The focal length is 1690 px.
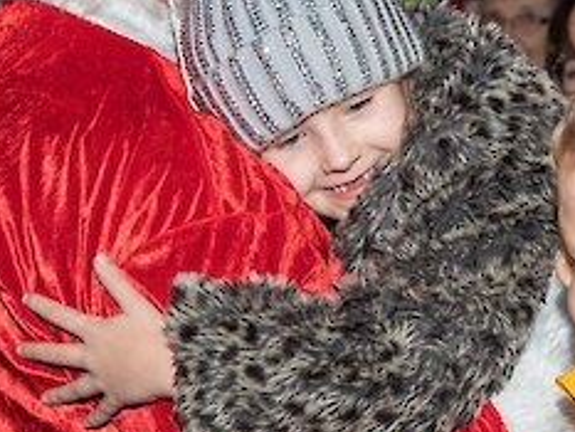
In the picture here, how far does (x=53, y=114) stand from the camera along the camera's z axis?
190 cm

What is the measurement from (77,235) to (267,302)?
0.72ft

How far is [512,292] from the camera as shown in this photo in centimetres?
202

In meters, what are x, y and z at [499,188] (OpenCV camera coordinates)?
(0.26, -0.03, 2.05)

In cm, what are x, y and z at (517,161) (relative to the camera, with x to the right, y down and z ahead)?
(28, -7, 208)

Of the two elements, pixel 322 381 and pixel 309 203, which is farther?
pixel 309 203

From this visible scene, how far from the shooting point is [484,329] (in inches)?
77.9

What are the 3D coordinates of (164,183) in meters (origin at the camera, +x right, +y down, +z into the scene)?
(-0.13, -0.04, 1.88)

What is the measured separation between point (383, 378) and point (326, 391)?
7cm

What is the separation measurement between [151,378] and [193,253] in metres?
0.15

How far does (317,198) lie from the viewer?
86.8 inches

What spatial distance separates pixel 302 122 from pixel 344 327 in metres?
0.34

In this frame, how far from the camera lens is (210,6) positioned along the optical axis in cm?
202

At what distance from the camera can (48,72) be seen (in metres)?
1.95

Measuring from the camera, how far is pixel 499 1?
5.06 m

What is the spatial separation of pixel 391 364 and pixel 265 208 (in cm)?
23

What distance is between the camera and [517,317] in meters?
2.02

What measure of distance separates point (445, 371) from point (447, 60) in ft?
1.54

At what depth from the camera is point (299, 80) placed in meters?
2.06
